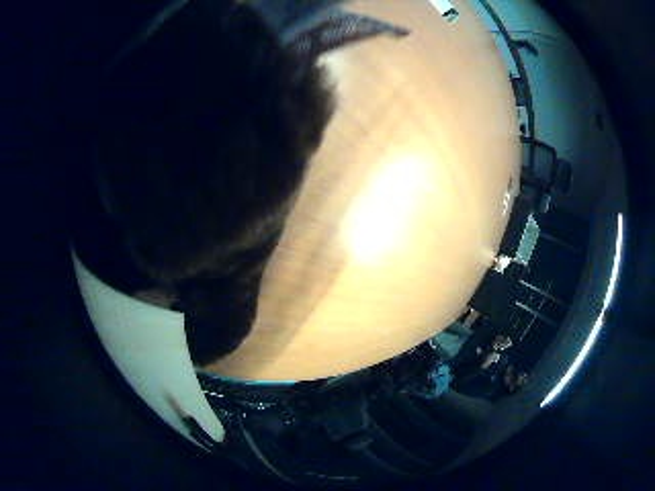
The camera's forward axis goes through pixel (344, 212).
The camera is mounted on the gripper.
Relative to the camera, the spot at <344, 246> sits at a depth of 11 centimetres.
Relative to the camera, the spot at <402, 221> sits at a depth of 14 centimetres.
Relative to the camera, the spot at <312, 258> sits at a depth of 10 centimetres.
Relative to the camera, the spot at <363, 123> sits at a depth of 9 centimetres.
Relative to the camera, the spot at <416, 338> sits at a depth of 35 centimetres.
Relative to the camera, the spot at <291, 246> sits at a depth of 9 centimetres.
